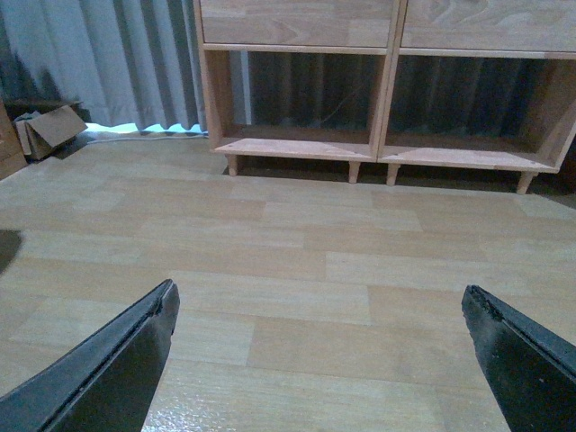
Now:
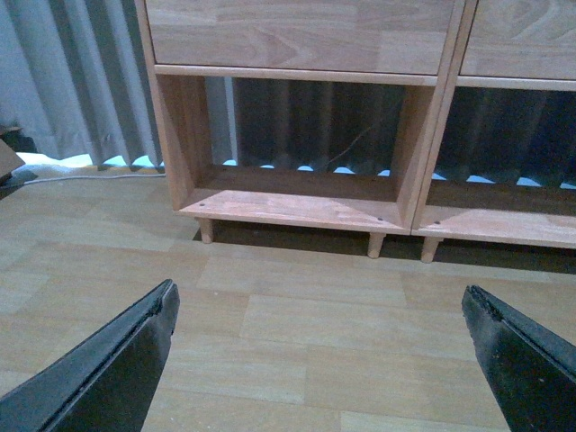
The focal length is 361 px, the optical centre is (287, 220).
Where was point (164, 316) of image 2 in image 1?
on the gripper
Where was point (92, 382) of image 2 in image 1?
on the gripper
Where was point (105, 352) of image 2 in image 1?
on the gripper
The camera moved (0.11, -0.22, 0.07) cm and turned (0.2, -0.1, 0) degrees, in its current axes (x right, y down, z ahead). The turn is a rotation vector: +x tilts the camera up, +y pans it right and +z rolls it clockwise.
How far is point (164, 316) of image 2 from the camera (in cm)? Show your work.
In image 1: it moves with the camera, so can't triangulate
Depth ≈ 9.0 cm
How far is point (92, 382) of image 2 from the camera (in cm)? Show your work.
In image 1: it moves with the camera, so can't triangulate
Depth ≈ 6.5 cm
